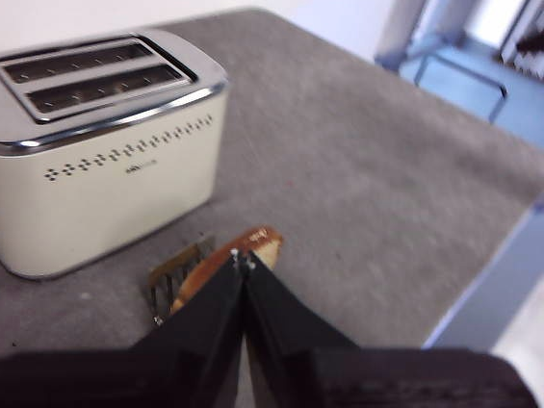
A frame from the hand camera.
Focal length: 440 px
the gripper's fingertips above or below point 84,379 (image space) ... above
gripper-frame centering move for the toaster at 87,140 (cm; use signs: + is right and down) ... [-12.6, 2.4]
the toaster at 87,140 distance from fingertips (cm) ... 26.8
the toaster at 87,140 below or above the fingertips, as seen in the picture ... above
